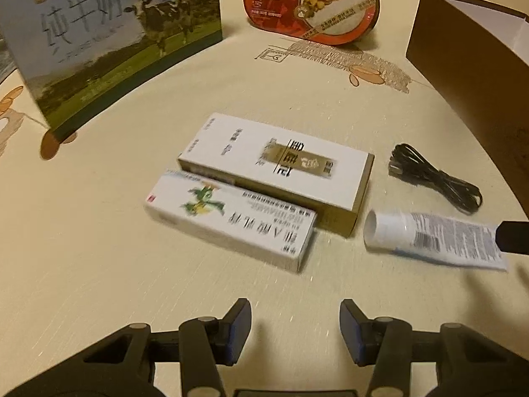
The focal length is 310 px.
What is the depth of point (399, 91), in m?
0.344
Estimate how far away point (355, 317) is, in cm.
12.2
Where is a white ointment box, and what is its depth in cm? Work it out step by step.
Pixel: (233, 221)
Edges: (218, 245), (239, 188)
Apparent span = √((239 - 218)² + (245 - 188)²) = 61 px
Actual span ≈ 4.4 cm
Distance = focal length · actual span / apparent span = 310 · 4.4 / 61 = 22.4 cm
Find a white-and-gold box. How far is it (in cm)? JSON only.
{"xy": [275, 166], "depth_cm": 22.6}
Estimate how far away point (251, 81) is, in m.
0.339
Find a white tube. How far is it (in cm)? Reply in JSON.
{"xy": [431, 236], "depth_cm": 22.4}
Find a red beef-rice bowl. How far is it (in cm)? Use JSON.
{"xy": [309, 0], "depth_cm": 35.8}
